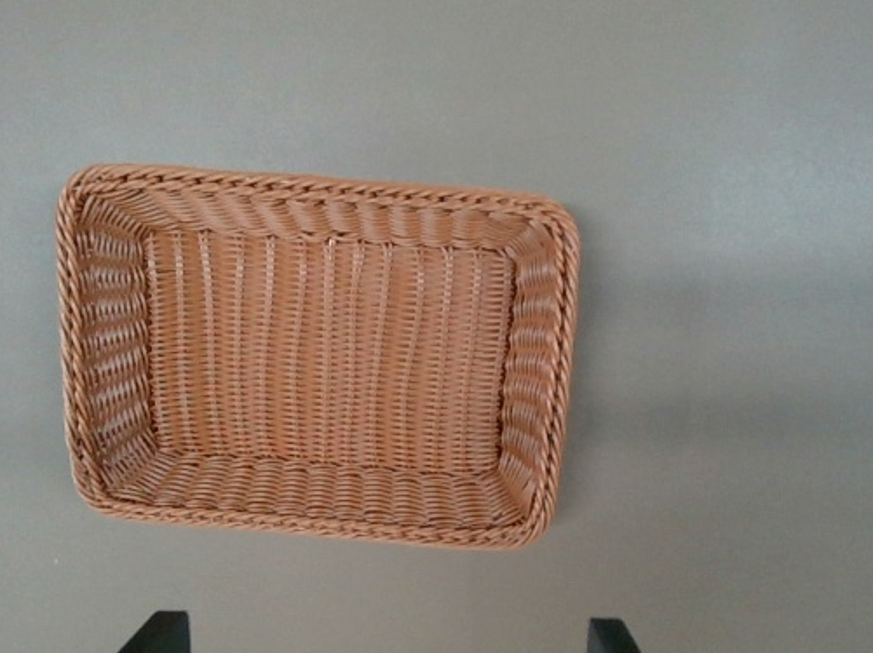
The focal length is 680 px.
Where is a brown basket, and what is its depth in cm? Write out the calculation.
Position in the image: (305, 183)
Opposite edges: (61, 337), (570, 376)
Span in pixels = √((570 - 61)² + (376 - 337)²) = 510 px
True span ≈ 34.6 cm
Depth = focal length · true span / span in pixels = 680 · 34.6 / 510 = 46.1 cm
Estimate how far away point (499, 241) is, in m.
0.480
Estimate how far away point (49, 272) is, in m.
0.509
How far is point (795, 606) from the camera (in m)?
0.554
